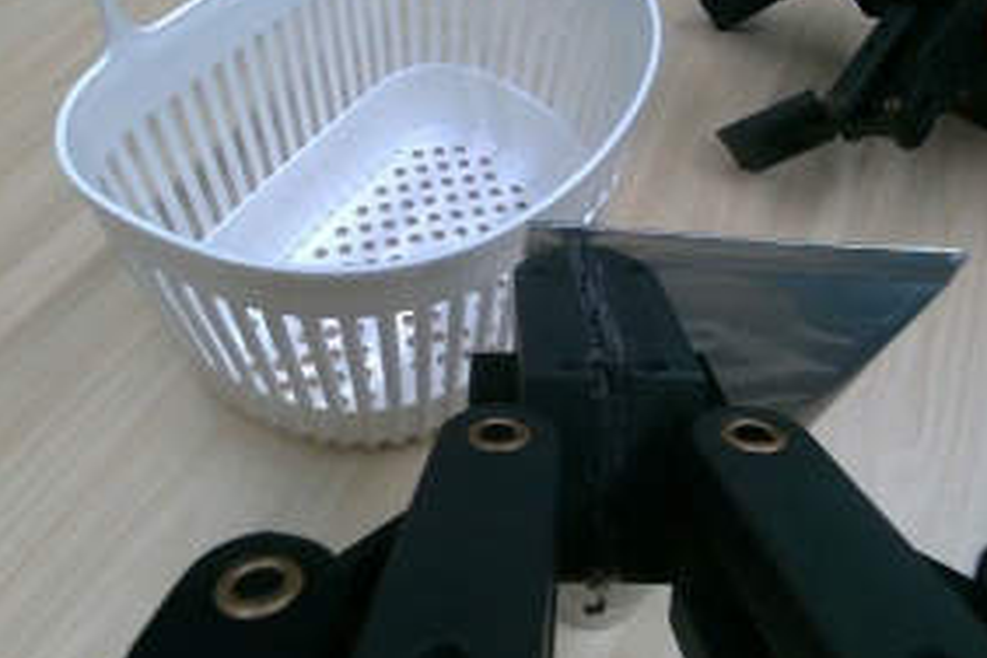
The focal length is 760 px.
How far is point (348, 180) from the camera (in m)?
0.283
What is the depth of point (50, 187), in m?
0.282
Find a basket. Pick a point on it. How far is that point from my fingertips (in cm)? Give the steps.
Where the fingertips would meet: pixel (575, 309), depth ≈ 11.4 cm
Basket: pixel (327, 131), depth ≈ 26.6 cm
Forward = object depth − fingertip depth = 26.6 − 11.4 = 15.2 cm
Right of the fingertips ≈ -7.4 cm
Down from the fingertips ≈ -5.2 cm
Distance = √(forward² + right² + down²) = √(15.2² + (-7.4)² + (-5.2)²) = 17.7 cm
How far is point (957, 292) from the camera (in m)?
0.287
